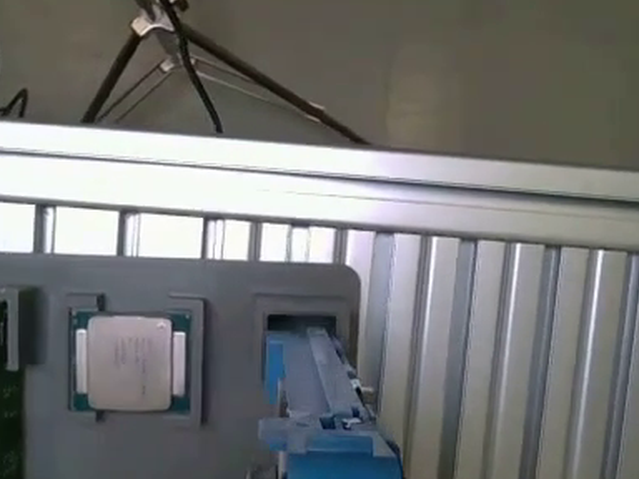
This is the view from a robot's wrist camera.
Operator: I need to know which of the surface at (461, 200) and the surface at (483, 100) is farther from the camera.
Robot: The surface at (483, 100).
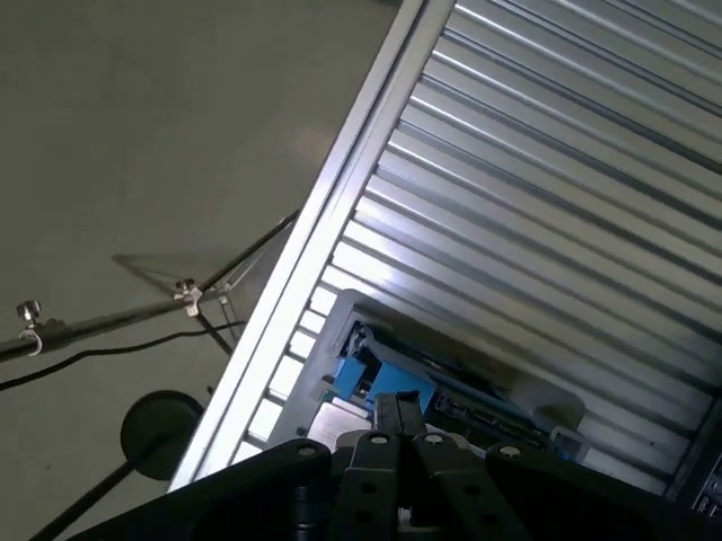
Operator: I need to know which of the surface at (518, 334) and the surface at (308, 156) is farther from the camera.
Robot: The surface at (308, 156).
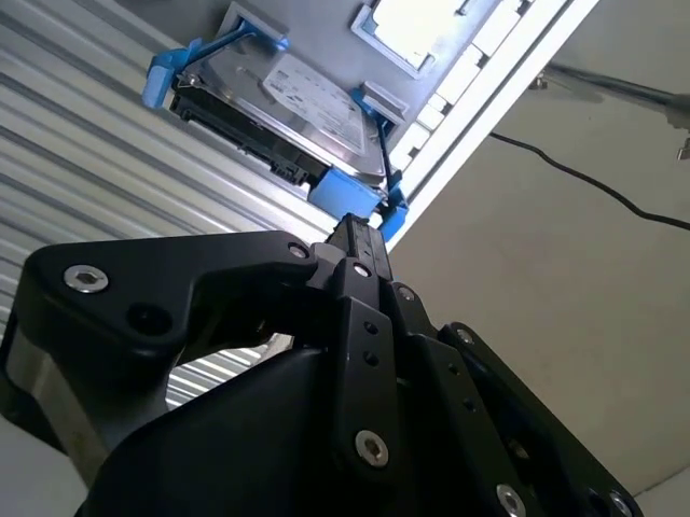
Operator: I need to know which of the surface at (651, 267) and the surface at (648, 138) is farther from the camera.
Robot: The surface at (651, 267).
